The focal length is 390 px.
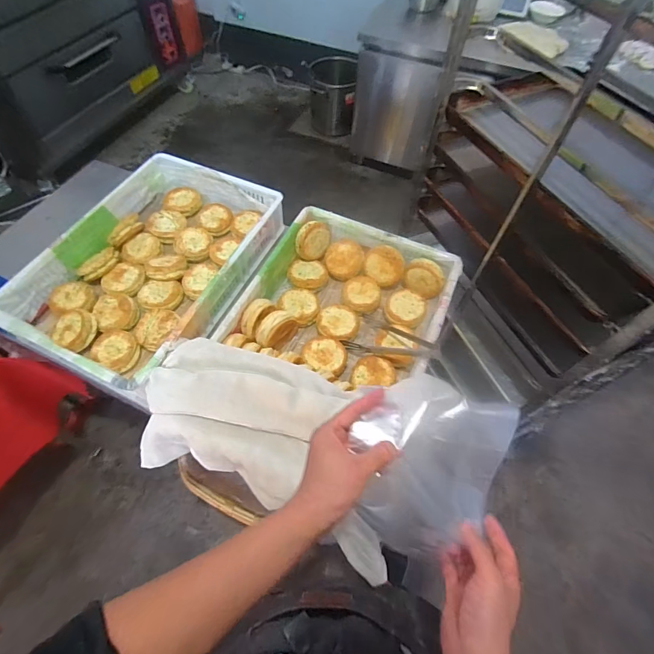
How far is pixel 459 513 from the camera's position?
0.505m

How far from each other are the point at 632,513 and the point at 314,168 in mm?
2054

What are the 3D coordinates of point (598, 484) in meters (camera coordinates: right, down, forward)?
(1.027, 0.589, 1.536)

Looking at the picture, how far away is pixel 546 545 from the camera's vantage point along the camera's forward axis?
4.566 ft

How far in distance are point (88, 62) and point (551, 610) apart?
10.850 ft

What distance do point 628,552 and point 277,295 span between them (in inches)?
63.79

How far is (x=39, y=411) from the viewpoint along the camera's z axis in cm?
112.7

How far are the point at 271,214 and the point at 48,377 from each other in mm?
793

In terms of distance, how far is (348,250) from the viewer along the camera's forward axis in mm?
992

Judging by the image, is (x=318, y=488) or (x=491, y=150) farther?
(x=491, y=150)

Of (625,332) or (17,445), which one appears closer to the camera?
(625,332)

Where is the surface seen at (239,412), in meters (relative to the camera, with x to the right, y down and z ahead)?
(-0.152, 0.145, 0.689)

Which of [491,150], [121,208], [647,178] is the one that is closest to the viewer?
[491,150]

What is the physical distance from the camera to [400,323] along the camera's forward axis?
90.7cm

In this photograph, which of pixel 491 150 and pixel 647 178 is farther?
pixel 647 178

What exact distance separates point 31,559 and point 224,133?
2345 millimetres

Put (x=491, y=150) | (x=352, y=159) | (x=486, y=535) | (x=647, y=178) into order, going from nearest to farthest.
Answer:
(x=486, y=535)
(x=491, y=150)
(x=647, y=178)
(x=352, y=159)

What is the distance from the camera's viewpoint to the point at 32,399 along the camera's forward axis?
3.610ft

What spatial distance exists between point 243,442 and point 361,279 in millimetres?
483

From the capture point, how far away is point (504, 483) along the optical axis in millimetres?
1538

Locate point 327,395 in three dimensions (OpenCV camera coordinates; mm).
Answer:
(-1, 117, 693)

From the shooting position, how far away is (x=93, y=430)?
1.632 meters

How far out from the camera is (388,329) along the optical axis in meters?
0.907
